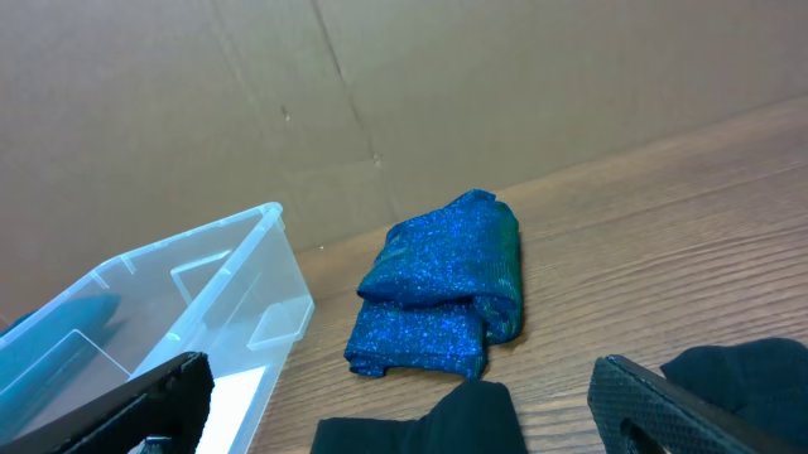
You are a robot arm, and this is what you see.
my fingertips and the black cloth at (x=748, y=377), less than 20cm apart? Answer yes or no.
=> no
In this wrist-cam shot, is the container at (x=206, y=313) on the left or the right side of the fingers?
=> I'm going with left.
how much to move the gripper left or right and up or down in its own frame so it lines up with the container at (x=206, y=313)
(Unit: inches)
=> To line the gripper up with the container at (x=206, y=313) in its own frame, it should move 5.9in to the left and 4.7in down.
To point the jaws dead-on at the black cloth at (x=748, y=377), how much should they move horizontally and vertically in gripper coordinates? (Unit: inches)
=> It's 8.1in to the right and 4.4in down in the gripper's frame.
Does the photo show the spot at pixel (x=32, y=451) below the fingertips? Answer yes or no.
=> Yes.
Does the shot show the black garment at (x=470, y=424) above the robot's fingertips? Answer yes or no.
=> No.
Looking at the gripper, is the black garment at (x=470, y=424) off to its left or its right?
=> Right!
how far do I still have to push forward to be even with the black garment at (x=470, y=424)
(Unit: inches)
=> The black garment at (x=470, y=424): 4.8in.
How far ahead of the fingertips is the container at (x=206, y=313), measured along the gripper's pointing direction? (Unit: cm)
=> 18.3cm in the pointing direction.
